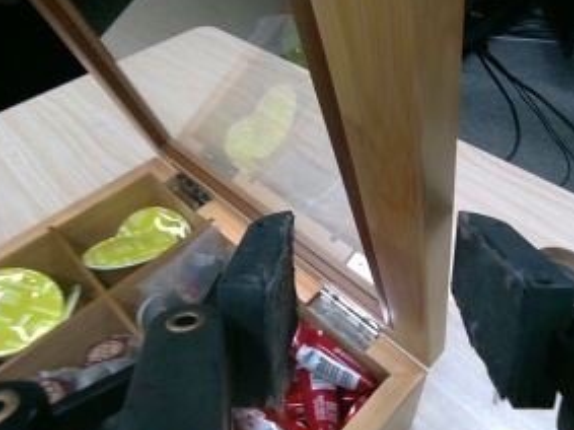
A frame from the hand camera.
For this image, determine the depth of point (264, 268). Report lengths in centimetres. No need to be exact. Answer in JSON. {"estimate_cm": 7}
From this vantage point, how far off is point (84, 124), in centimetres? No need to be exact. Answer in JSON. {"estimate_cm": 49}
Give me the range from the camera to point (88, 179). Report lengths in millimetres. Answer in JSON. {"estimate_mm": 429}
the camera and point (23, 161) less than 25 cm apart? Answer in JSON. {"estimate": false}
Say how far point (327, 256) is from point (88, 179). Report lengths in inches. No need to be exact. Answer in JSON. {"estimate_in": 12}
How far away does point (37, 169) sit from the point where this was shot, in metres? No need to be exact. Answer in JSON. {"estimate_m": 0.45}
